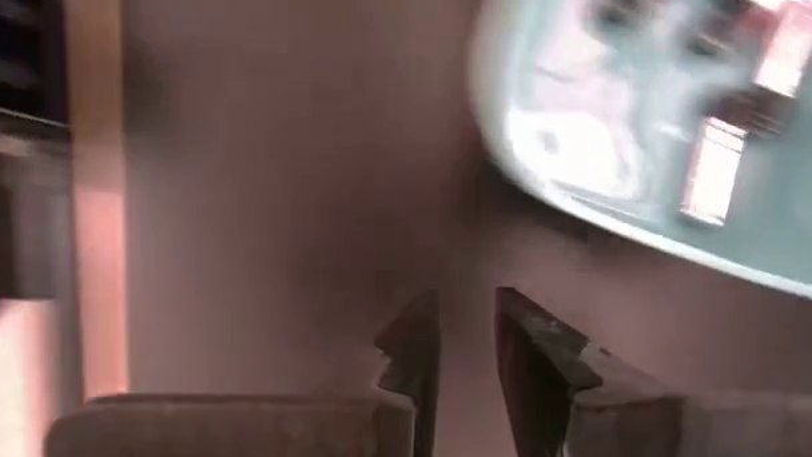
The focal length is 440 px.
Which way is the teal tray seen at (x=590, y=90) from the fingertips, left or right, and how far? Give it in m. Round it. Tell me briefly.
Roughly 0.05 m to the right for the teal tray.
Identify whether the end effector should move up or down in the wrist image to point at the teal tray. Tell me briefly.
Direction: up.
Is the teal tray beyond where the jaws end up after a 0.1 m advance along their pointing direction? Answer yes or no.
no
